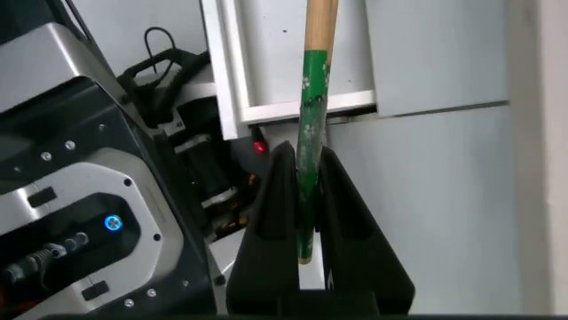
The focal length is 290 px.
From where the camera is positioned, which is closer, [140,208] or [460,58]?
[460,58]

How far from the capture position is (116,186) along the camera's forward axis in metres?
0.266

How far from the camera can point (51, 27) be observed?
9.64 inches

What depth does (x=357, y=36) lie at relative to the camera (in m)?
0.497

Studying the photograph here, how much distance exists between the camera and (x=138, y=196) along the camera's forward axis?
0.266 metres

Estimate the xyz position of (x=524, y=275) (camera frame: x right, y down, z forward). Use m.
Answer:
(0.119, 0.056, 0.143)

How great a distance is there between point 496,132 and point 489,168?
0.023 metres

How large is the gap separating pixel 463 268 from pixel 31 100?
0.379 meters

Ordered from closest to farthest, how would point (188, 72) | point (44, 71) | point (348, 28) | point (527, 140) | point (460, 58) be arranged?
point (527, 140) < point (460, 58) < point (44, 71) < point (348, 28) < point (188, 72)

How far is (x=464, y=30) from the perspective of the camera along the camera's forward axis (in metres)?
0.175

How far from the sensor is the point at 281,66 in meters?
0.510

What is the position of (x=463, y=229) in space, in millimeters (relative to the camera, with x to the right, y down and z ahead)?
(130, 49, 208)

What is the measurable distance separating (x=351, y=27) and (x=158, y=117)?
464mm

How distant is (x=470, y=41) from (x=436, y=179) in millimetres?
108

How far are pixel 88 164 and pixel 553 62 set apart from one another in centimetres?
32.8

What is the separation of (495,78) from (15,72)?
35.5 cm

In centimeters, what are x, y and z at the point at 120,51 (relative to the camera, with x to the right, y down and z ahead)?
(-51.8, -35.2, 91.6)

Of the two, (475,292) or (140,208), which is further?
(140,208)

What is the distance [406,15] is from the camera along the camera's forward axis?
0.797ft

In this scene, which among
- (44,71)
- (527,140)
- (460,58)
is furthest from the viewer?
(44,71)

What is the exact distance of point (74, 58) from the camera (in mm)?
251

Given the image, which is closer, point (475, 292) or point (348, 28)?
point (475, 292)

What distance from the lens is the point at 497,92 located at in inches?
6.16
